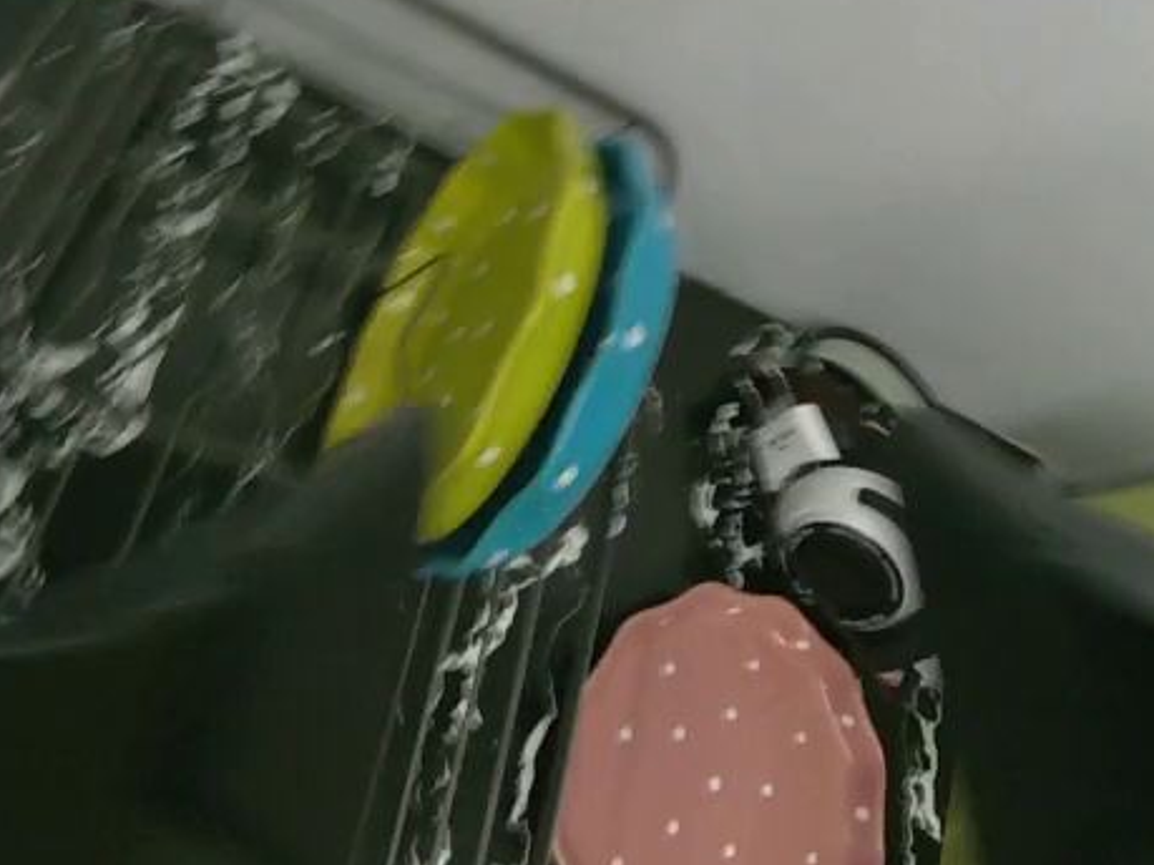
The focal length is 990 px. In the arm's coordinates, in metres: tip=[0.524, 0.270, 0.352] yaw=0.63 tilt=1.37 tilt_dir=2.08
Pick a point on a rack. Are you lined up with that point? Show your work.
Rack: at (114, 297)
Going straight down, the gripper lands at: (246, 657)
Gap right in the image ≈ -0.082 m
Gap up in the image ≈ 0.143 m
Image right, in the arm's axes = (cos(yaw), sin(yaw)) = (cos(0.63), sin(0.63)) = (0.808, 0.589)
Image up, in the arm's axes = (-sin(yaw), cos(yaw)) = (-0.589, 0.808)
Move = gap right * image right + gap up * image up = -0.082 * (0.808, 0.589) + 0.143 * (-0.589, 0.808) = (-0.150, 0.067) m
New position = tip + move = (0.524, 0.270) + (-0.150, 0.067) = (0.374, 0.337) m
Distance to move = sqrt((-0.150)^2 + 0.067^2) = 0.164 m
Lined up (within 0.02 m)? 0.164 >= 0.02, so no
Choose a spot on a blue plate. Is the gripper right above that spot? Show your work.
Blue plate: at (584, 426)
Going straight down, the gripper lands at: (246, 657)
Gap right in the image ≈ 0.067 m
Gap up in the image ≈ 0.060 m
Image right, in the arm's axes = (cos(yaw), sin(yaw)) = (cos(0.63), sin(0.63)) = (0.808, 0.589)
Image up, in the arm's axes = (-sin(yaw), cos(yaw)) = (-0.589, 0.808)
Move = gap right * image right + gap up * image up = 0.067 * (0.808, 0.589) + 0.060 * (-0.589, 0.808) = (0.019, 0.088) m
New position = tip + move = (0.524, 0.270) + (0.019, 0.088) = (0.543, 0.358) m
Distance to move = sqrt(0.019^2 + 0.088^2) = 0.090 m
Lined up (within 0.02 m)? 0.090 >= 0.02, so no
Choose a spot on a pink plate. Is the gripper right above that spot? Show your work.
Pink plate: at (722, 753)
Going straight down, the gripper lands at: (246, 657)
Gap right in the image ≈ 0.236 m
Gap up in the image ≈ -0.032 m
Image right, in the arm's axes = (cos(yaw), sin(yaw)) = (cos(0.63), sin(0.63)) = (0.808, 0.589)
Image up, in the arm's axes = (-sin(yaw), cos(yaw)) = (-0.589, 0.808)
Move = gap right * image right + gap up * image up = 0.236 * (0.808, 0.589) + (-0.032) * (-0.589, 0.808) = (0.210, 0.113) m
New position = tip + move = (0.524, 0.270) + (0.210, 0.113) = (0.734, 0.383) m
Distance to move = sqrt(0.210^2 + 0.113^2) = 0.238 m
Lined up (within 0.02 m)? 0.238 >= 0.02, so no
